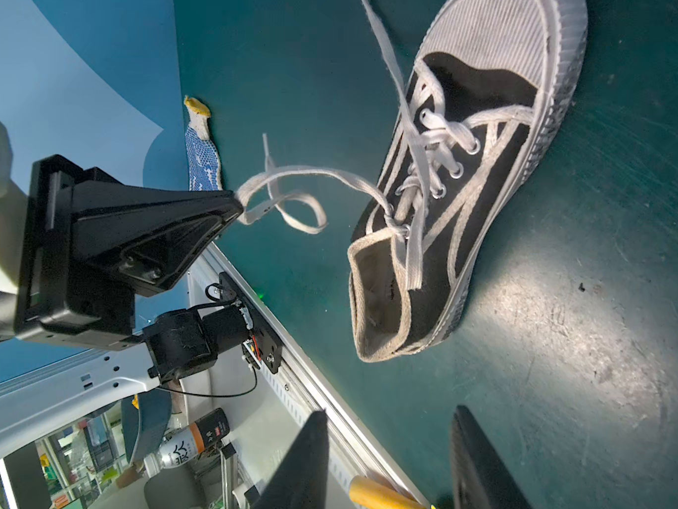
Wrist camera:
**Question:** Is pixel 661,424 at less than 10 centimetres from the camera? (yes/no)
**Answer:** no

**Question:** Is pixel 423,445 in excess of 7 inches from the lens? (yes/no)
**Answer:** yes

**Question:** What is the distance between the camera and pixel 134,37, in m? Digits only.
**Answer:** 0.571

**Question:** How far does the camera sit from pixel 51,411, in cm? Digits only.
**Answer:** 43.3

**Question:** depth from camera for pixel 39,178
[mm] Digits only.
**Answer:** 194

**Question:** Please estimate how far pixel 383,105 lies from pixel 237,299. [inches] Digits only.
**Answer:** 17.3

